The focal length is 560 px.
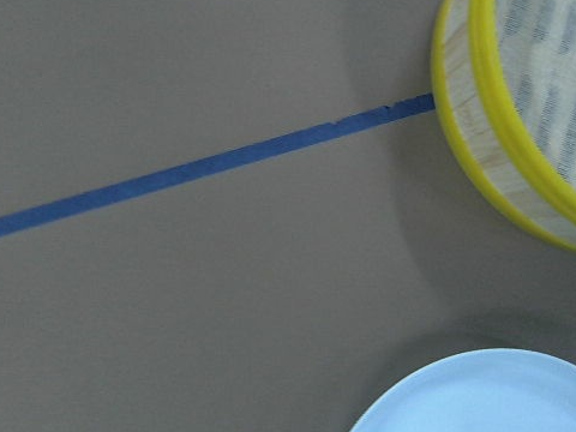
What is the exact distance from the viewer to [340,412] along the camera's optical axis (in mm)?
294

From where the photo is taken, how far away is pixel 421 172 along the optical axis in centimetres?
30.5

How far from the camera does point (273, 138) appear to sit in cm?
30.1

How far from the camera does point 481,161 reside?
0.899 feet

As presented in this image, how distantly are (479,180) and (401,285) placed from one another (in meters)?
0.07

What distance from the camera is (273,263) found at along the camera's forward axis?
0.974ft

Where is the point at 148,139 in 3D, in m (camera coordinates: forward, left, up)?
(0.297, 0.074, 0.040)

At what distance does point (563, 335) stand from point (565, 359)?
0.043 feet

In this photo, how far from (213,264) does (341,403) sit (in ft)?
0.33

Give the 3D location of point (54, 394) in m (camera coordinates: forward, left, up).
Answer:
(0.287, 0.117, -0.089)

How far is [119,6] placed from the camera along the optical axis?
0.985 feet

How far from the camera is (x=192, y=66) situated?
11.84 inches

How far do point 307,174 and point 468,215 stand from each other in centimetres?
9.2

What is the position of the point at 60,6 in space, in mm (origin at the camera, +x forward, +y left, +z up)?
(298, 121, 112)

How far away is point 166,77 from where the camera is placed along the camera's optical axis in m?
0.30

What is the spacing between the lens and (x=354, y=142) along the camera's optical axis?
0.30m

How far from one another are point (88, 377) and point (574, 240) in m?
0.25

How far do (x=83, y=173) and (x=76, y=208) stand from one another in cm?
1.8
